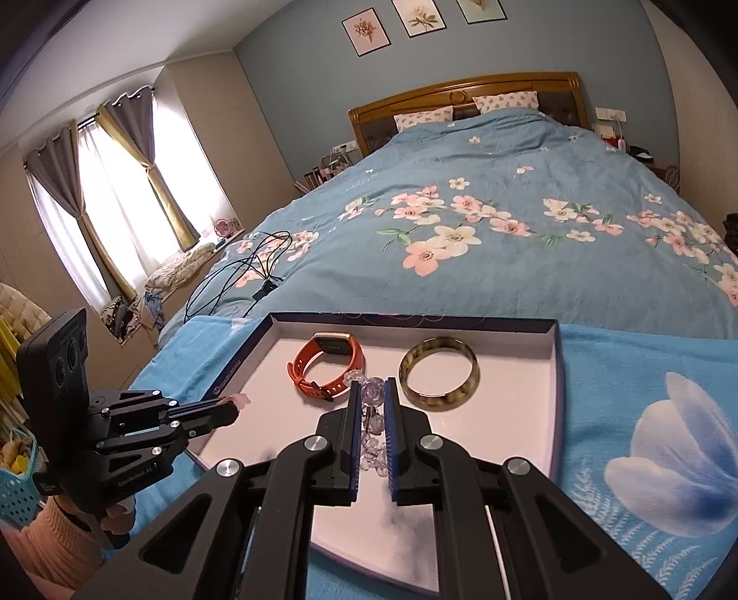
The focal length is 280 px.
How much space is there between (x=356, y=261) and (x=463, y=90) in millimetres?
1834

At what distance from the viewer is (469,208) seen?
1.942ft

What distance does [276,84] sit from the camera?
6.166ft

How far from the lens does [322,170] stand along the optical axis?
2.245 m

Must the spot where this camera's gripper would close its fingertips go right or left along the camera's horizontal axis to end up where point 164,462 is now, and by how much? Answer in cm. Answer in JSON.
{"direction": "left", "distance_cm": 12.4}

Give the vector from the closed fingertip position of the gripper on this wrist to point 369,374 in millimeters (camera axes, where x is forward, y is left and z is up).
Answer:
(110, 2, -10)

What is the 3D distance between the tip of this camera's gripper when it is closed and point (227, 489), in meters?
0.083

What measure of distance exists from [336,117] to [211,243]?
5.010 ft

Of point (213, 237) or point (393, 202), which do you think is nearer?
point (393, 202)

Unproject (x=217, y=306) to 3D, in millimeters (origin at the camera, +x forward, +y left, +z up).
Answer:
(747, 450, 40)

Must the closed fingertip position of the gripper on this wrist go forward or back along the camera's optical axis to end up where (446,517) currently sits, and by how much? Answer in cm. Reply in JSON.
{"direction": "back", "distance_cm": 7.9}

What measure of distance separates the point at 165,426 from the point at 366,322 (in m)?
0.189

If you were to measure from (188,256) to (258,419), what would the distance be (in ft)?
7.352

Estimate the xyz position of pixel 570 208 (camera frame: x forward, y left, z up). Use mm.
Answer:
(518, -480, 267)

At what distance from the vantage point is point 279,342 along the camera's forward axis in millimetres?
322

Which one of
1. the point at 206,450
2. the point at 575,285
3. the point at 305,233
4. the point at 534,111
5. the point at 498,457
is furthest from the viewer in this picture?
the point at 534,111

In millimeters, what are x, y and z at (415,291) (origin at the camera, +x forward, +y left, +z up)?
(419, -67, 43)

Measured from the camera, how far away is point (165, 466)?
0.391 feet

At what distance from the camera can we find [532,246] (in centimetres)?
41.1

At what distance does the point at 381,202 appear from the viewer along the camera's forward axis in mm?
692

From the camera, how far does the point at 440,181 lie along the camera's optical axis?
73.4cm

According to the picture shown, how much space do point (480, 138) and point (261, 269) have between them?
1297mm

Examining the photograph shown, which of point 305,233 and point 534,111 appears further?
point 534,111

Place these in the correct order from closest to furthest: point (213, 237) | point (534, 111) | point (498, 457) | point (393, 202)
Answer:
point (498, 457), point (393, 202), point (534, 111), point (213, 237)

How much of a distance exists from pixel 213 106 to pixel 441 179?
7.933ft

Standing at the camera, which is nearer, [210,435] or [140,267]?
[210,435]

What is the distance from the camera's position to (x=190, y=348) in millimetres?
398
